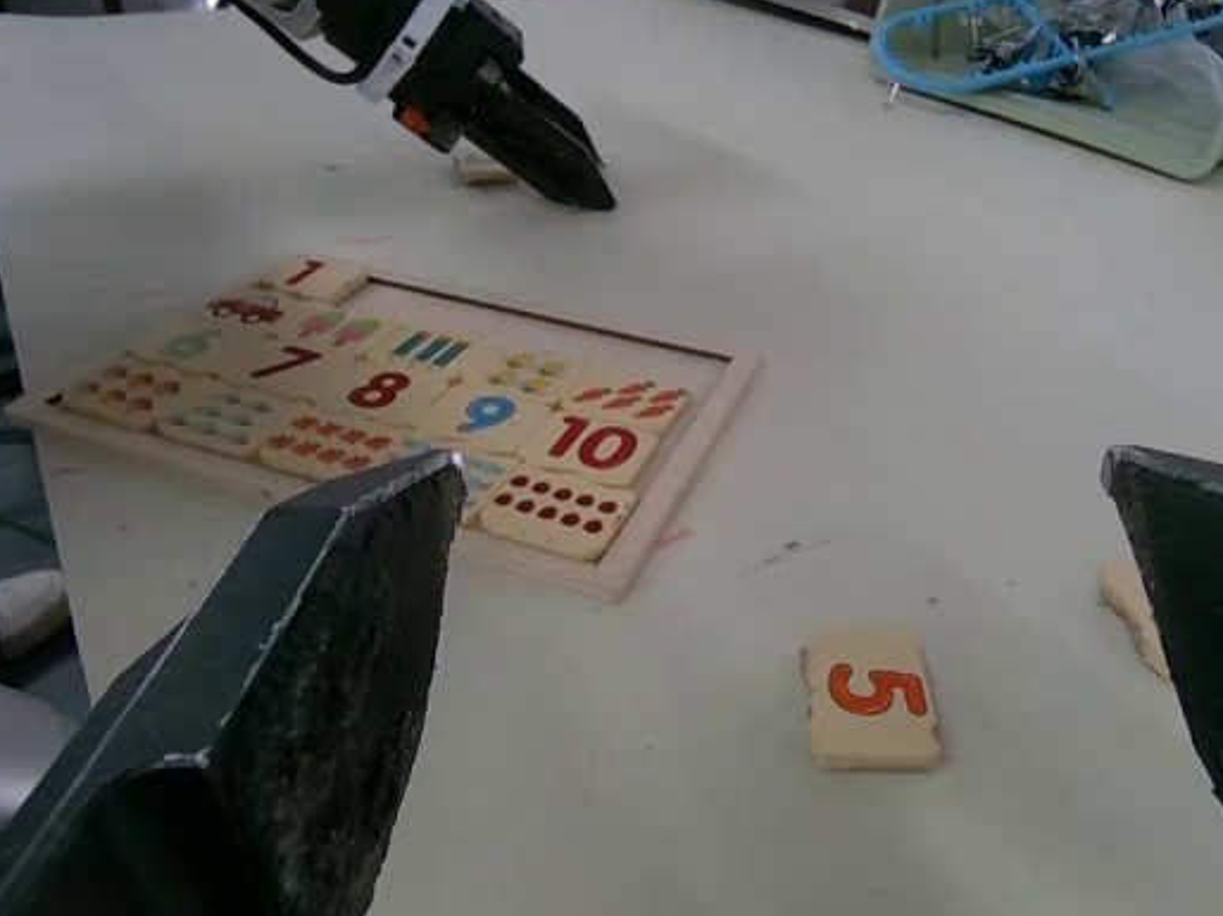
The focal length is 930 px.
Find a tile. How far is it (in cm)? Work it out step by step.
Position in the image: (874, 722)
Edge pixels: (809, 706), (932, 693)
Size in the image = √((932 − 809)² + (706 − 693)²) = 124 px
Actual size ≈ 2.8 cm
Distance from the camera = focal length × actual size ÷ size in the image = 930 × 2.8 ÷ 124 = 21.0 cm
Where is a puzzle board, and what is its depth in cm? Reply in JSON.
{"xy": [329, 367], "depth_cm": 30.2}
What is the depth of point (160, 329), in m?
0.318
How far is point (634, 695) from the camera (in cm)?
20.7
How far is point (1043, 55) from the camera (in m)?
0.586
